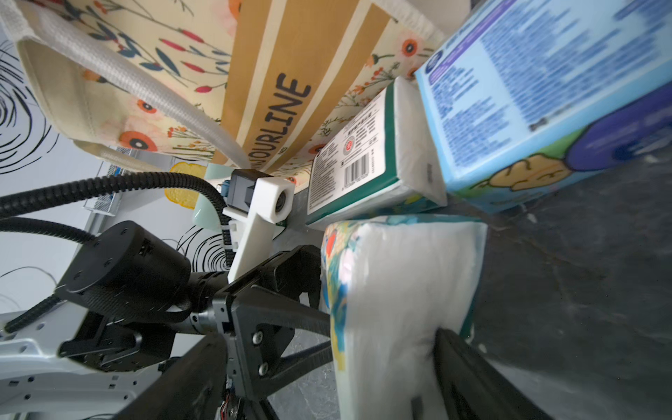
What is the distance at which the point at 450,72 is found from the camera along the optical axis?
0.441ft

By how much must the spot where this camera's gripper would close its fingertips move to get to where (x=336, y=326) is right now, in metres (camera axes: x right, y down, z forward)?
(0.002, -0.012, -0.013)

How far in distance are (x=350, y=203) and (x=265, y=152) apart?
14.4cm

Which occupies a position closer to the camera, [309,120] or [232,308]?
[232,308]

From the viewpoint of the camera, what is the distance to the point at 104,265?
16.5cm

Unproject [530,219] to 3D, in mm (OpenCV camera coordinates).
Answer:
(118, 6, 137)

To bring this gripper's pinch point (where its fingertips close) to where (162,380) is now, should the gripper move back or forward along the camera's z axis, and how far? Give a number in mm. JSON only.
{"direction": "back", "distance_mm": 26}

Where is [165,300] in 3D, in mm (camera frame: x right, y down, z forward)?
(-134, 70, 192)

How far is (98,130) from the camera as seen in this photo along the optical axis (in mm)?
205

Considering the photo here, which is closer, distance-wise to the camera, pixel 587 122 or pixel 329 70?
pixel 587 122

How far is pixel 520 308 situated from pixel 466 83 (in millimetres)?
118

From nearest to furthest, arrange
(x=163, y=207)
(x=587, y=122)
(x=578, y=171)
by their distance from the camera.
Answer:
(x=587, y=122), (x=578, y=171), (x=163, y=207)

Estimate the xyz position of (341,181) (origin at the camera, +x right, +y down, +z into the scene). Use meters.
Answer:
(0.011, -0.023, 0.212)

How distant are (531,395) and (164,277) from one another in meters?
0.247

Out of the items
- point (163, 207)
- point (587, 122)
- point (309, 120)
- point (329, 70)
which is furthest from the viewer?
point (163, 207)

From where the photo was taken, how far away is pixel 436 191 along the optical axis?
17.5cm

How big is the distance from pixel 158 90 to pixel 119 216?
73.4 centimetres

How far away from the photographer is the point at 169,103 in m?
0.164

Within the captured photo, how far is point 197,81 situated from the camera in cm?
18.4

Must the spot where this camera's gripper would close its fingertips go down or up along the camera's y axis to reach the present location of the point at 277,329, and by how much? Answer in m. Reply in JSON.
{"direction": "down", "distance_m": 0.038}

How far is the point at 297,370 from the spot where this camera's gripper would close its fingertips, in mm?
80

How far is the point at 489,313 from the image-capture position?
0.468 feet

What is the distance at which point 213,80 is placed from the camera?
18.5cm

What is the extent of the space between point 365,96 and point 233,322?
209mm

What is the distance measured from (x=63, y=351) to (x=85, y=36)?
233 millimetres

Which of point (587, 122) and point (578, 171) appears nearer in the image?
point (587, 122)

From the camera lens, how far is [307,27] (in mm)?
165
